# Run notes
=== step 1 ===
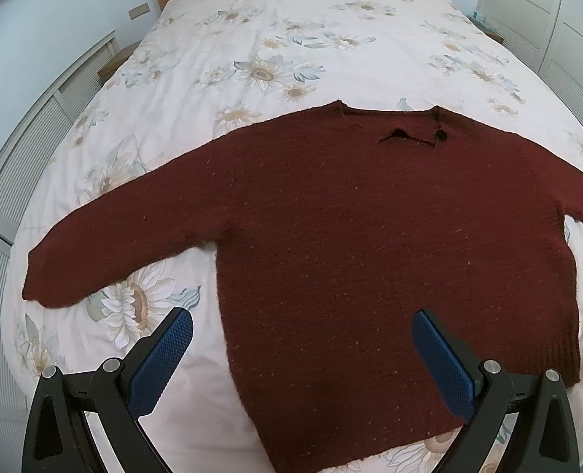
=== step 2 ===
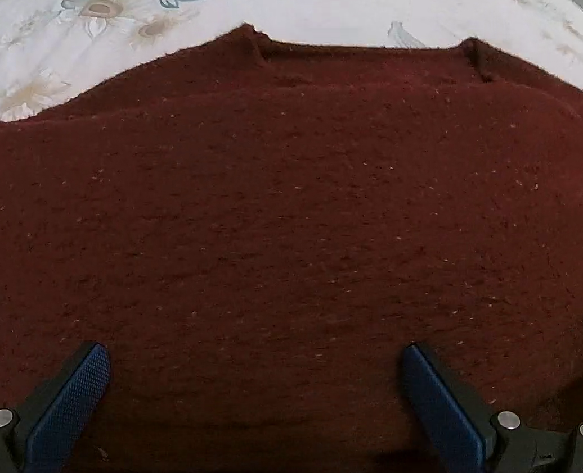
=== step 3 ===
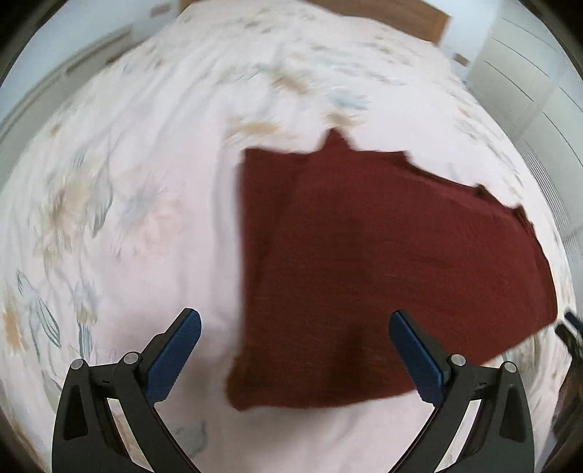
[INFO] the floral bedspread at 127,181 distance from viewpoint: 0.172m
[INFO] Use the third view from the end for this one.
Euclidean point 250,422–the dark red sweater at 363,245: 0.212m
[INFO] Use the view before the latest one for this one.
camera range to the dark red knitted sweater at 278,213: 0.133m
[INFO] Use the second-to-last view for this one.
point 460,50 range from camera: 0.210m
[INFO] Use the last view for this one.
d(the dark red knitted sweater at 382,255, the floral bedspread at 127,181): 0.245m
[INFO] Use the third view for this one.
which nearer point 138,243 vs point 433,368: Point 433,368
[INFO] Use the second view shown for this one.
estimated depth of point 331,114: 0.156m
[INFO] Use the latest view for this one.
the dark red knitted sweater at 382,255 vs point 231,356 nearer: Point 231,356
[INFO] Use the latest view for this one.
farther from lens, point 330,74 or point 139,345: Point 330,74
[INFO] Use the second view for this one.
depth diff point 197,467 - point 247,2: -0.156m
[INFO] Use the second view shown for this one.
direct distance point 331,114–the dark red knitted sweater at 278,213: 0.059m
